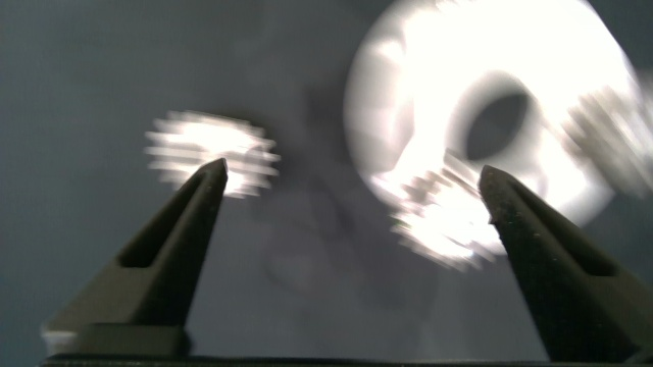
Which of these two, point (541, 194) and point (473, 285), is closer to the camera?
point (541, 194)

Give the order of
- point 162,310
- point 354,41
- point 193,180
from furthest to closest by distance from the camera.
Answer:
point 354,41, point 193,180, point 162,310

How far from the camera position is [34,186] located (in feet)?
0.650

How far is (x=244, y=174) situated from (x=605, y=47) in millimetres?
197

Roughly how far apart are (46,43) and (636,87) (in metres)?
0.311

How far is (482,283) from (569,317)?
0.474 ft

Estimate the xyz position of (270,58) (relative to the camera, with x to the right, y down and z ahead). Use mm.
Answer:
(-29, -66, 174)

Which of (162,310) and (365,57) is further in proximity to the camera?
(365,57)

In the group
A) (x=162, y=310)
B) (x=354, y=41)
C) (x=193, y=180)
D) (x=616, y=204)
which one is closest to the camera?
(x=162, y=310)

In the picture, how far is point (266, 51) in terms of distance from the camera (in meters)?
0.173

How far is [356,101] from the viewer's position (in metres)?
0.176

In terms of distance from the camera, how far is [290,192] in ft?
0.640

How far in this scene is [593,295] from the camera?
7.1 cm

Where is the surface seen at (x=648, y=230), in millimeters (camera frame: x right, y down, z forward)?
(192, 29, 196)

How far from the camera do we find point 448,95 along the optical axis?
6.83 inches

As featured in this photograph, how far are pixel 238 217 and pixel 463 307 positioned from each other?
156 millimetres

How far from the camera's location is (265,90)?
179mm

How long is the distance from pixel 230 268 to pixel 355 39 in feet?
0.510

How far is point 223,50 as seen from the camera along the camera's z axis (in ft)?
0.570

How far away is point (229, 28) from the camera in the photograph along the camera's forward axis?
170 mm

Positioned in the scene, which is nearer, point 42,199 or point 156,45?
point 156,45

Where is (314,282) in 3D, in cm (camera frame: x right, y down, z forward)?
(-0.7, 6.4, 21.2)

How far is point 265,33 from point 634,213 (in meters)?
0.234
